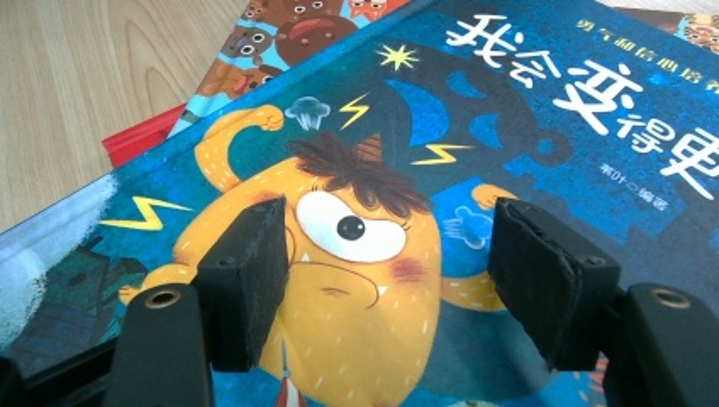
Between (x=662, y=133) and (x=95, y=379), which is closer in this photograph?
(x=95, y=379)

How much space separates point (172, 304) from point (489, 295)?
8.0 centimetres

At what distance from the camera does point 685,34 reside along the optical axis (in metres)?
0.174

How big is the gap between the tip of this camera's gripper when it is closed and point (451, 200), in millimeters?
23

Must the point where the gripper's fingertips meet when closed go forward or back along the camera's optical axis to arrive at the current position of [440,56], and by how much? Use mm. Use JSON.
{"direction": "forward", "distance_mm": 42}

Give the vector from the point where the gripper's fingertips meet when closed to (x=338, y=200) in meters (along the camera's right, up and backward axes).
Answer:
(-0.015, 0.007, -0.006)

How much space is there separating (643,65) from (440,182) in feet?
0.353

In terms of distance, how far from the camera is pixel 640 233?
112mm

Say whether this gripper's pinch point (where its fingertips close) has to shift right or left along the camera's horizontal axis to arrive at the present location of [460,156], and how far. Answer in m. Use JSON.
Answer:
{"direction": "right", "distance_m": 0.026}

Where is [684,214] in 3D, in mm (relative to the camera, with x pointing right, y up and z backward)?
(102, -4, -115)

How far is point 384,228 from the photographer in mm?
113

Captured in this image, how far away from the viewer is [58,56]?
8.03 inches

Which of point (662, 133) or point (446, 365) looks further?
point (662, 133)

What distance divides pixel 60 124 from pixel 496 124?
20.0 cm

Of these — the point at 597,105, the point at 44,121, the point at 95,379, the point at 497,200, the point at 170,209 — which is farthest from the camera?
the point at 44,121

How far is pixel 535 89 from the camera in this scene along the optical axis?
144mm

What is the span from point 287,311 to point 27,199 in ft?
0.446

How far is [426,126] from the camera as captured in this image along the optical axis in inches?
5.30

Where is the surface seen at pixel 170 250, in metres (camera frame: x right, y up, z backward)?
(-0.057, -0.014, -0.110)

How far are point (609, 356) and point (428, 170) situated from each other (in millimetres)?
75

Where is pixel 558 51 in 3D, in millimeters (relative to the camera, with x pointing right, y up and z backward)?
(85, 64, -156)

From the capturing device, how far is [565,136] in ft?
0.431

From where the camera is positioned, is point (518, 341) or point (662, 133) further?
point (662, 133)

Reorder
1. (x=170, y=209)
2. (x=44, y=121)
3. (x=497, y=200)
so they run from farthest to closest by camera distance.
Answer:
(x=44, y=121)
(x=170, y=209)
(x=497, y=200)

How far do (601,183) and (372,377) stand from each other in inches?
3.78

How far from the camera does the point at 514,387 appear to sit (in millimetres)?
91

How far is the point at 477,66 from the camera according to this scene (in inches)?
5.94
